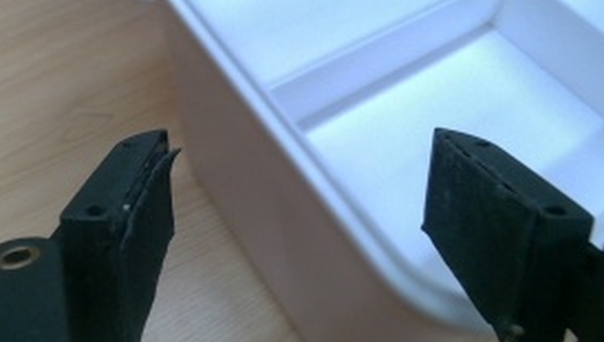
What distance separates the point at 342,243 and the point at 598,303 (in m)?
0.048

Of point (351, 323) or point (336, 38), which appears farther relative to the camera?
point (336, 38)

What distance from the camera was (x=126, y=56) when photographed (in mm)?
284

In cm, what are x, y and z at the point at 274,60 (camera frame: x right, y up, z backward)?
(-1.2, 4.5, -19.4)

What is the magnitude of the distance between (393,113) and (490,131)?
40 mm

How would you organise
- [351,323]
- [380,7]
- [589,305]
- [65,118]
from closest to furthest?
1. [589,305]
2. [351,323]
3. [380,7]
4. [65,118]

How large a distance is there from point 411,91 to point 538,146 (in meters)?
0.055

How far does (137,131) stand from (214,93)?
12.0 centimetres

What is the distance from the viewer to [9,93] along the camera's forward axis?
259mm

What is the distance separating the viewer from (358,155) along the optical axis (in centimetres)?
19.1

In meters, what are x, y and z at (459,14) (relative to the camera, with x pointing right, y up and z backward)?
(0.067, 0.068, -0.209)

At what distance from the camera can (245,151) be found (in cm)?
16.0

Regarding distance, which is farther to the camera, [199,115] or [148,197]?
[199,115]

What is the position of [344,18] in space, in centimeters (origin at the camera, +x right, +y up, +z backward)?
(1.8, 6.6, -20.8)

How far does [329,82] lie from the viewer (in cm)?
18.8

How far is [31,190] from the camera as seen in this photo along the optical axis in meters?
0.233

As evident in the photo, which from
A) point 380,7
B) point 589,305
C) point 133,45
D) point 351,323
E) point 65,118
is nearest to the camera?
point 589,305

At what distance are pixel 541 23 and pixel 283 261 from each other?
150 millimetres

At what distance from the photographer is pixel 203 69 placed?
0.506 ft

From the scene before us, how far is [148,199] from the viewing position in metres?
0.078

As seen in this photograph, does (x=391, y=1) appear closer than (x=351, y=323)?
No

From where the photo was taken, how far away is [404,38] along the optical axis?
0.198 metres

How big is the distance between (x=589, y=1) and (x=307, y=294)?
0.633 feet
